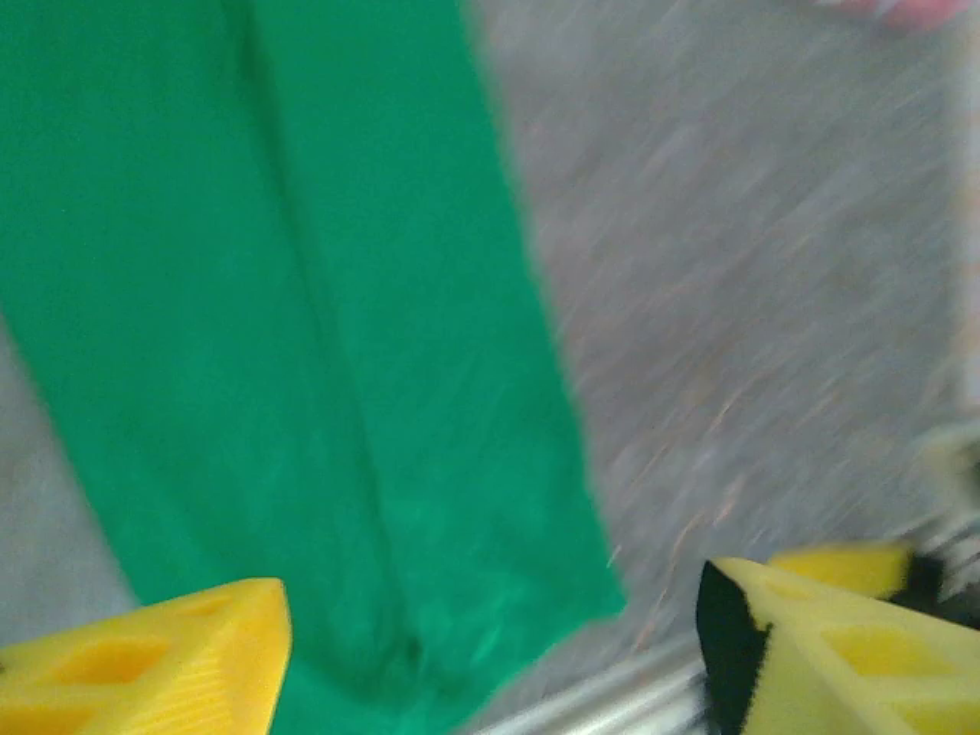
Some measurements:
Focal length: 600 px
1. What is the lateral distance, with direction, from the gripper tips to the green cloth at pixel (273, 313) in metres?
0.097 m to the left
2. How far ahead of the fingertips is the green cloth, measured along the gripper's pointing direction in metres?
approx. 0.180 m
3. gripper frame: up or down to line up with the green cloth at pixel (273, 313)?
down
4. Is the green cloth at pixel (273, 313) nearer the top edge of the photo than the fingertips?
yes
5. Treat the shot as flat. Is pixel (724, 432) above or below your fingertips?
above
